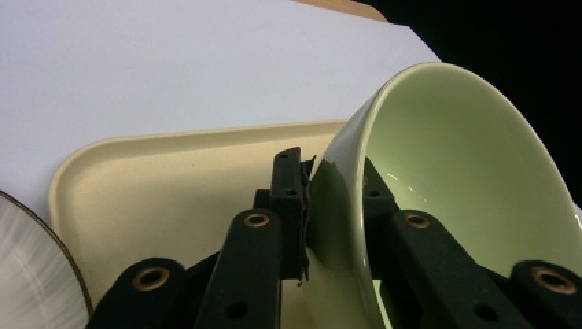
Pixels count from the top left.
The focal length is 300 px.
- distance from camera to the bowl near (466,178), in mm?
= 175
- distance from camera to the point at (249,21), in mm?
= 337
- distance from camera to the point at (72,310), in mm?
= 112
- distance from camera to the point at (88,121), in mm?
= 183
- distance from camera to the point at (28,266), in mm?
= 114
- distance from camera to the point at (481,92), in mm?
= 144
